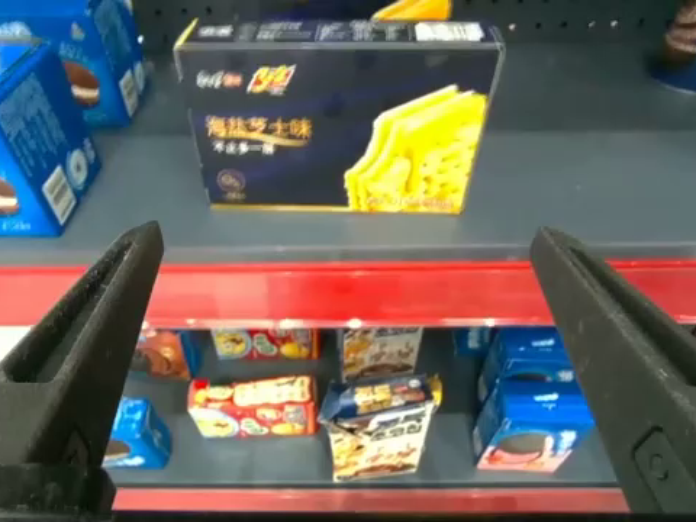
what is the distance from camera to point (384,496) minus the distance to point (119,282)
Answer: ~49.5 centimeters
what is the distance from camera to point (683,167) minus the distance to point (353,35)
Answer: ~12.1 centimeters
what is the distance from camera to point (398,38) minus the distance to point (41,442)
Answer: ~17.7 centimeters
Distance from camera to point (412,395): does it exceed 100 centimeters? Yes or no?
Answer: no
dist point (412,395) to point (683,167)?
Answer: ~30.9 centimeters
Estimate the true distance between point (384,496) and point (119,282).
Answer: ~58.1 centimeters
